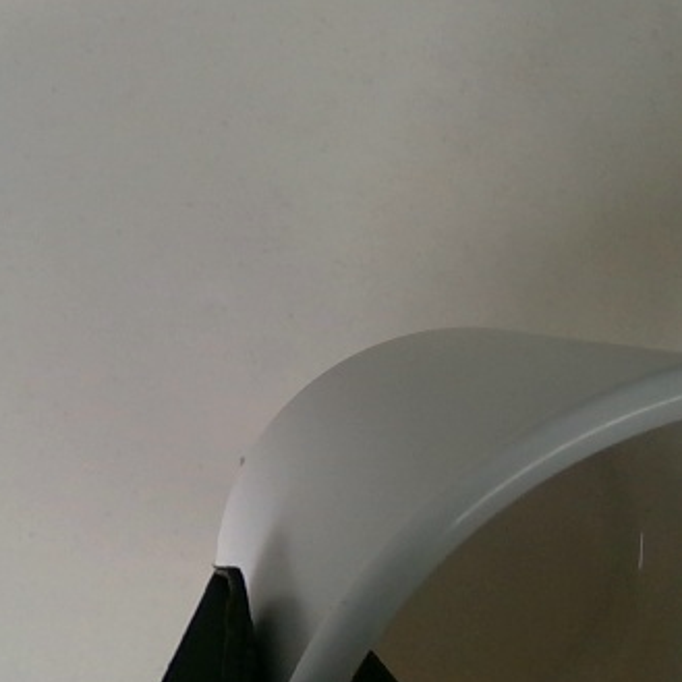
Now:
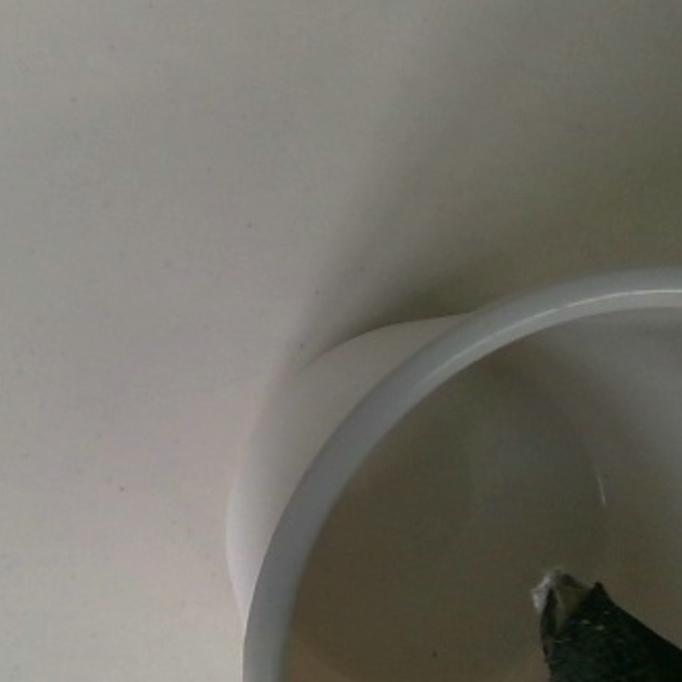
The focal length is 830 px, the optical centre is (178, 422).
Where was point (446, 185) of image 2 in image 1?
[357, 189]
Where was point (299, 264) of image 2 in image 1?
[230, 243]
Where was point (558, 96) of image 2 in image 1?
[455, 125]
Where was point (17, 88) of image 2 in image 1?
[11, 77]
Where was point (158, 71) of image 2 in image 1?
[128, 75]
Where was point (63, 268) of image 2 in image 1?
[35, 228]
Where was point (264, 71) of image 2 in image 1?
[215, 83]
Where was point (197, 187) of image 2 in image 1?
[152, 172]
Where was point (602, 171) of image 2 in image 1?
[486, 190]
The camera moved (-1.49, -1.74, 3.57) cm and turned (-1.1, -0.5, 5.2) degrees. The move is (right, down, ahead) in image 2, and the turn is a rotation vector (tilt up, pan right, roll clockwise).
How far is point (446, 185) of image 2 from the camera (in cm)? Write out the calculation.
In image 1: (357, 189)
Lens distortion: small
With the camera's turn undone = (357, 189) rotated by (1.1, 0.5, -5.2) degrees = (343, 156)
Disparity in x = 343 - 446 = -103 px
Pixels from centre = 343 - 178 = 165 px
Depth = (focal length × move right - pixels from centre × move ahead) / disparity = (830 × (-1.49) - 165 × 3.57) / (-103) = (-1236.7 - 589.05) / (-103) = -1825.75 / (-103) = 17.7 cm
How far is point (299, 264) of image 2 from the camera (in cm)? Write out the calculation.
In image 1: (230, 243)
Lens distortion: small
With the camera's turn undone = (230, 243) rotated by (1.1, 0.5, -5.2) degrees = (220, 222)
Disparity in x = 220 - 299 = -79 px
Pixels from centre = 220 - 178 = 42 px
Depth = (focal length × move right - pixels from centre × move ahead) / disparity = (830 × (-1.49) - 42 × 3.57) / (-79) = (-1236.7 - 149.94) / (-79) = -1386.64 / (-79) = 17.6 cm
